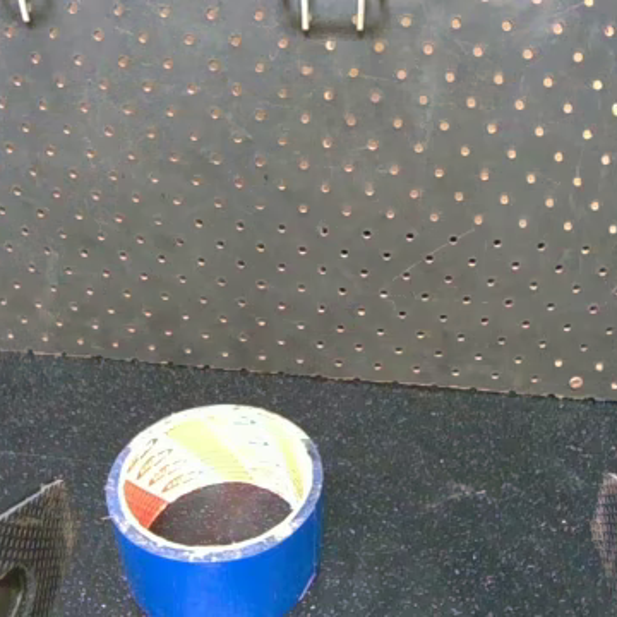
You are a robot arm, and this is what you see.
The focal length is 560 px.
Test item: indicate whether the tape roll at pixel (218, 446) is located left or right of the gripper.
Left.
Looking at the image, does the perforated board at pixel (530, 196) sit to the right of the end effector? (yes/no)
Yes.
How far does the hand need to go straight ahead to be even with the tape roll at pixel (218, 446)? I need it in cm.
About 14 cm.
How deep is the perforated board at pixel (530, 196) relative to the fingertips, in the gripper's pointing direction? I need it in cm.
About 24 cm.
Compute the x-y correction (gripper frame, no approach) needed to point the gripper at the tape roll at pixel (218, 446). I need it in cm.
6 cm left, then 12 cm down.
